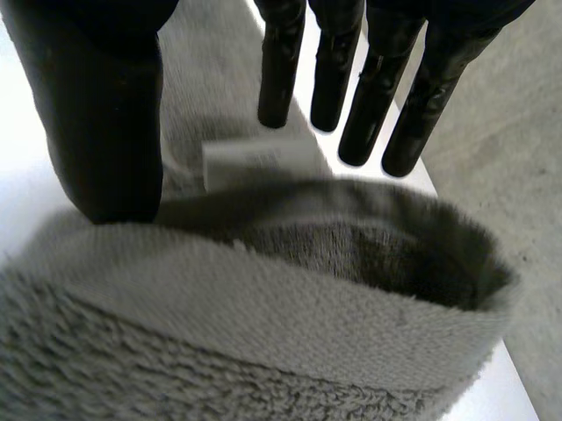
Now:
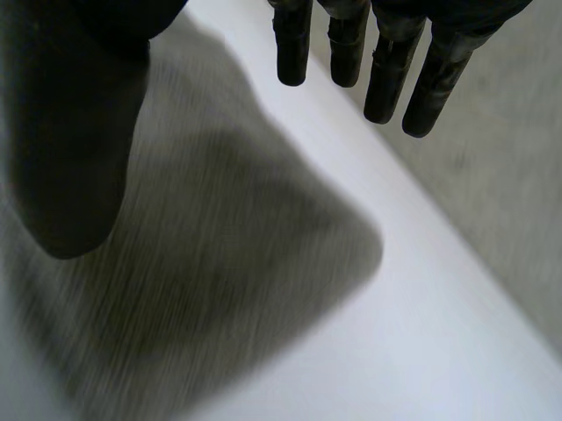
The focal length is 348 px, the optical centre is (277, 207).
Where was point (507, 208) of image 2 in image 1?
[561, 322]
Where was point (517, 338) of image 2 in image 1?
out of view
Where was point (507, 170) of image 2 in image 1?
out of view
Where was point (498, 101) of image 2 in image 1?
out of view
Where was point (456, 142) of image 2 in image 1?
[521, 238]
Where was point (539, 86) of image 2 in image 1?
out of view
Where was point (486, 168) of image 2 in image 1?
[547, 274]
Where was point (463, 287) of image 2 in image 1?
[486, 387]
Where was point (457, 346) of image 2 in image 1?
out of view
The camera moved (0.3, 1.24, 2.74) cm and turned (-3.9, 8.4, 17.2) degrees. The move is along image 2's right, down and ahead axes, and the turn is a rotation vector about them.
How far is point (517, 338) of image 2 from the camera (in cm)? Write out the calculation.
In image 1: out of view, so can't triangulate
Estimated depth ~ 46.3 cm
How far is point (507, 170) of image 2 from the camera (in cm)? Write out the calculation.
In image 1: out of view, so can't triangulate
Estimated depth ~ 51.7 cm
